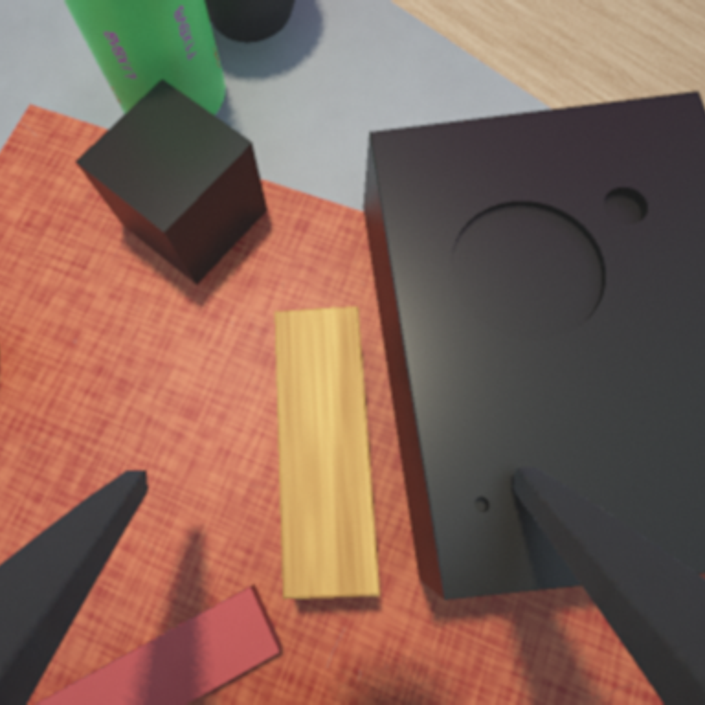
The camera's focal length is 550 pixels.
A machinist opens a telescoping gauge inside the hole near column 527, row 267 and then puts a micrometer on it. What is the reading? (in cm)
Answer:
5.1 cm
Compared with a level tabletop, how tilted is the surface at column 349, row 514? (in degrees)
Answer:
0 deg
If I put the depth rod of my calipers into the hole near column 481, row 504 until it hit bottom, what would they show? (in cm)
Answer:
0.4 cm
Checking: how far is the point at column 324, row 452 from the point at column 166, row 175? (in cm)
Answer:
11.9 cm
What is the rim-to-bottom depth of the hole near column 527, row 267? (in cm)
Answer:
0.3 cm
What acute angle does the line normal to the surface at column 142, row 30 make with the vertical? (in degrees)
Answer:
90 deg
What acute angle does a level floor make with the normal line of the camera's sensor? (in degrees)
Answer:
74 deg
